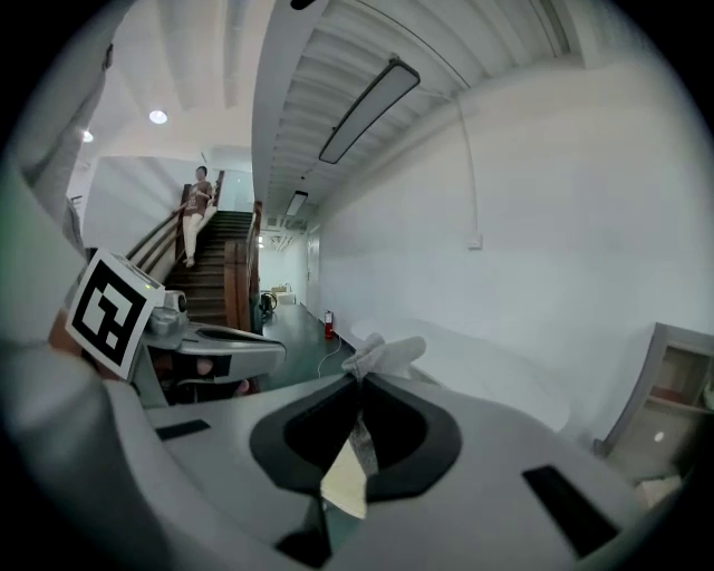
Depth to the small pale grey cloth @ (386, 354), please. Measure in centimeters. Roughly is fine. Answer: Looks like 12 centimeters.
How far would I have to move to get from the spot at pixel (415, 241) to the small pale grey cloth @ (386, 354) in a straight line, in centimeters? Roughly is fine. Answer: roughly 131 centimeters
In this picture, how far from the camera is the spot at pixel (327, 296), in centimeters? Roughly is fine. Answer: I'd say 290 centimeters.
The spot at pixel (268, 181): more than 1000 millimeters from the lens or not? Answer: yes
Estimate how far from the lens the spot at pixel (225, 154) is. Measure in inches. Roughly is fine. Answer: Its depth is about 99 inches.
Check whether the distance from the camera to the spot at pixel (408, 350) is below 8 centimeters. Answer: no
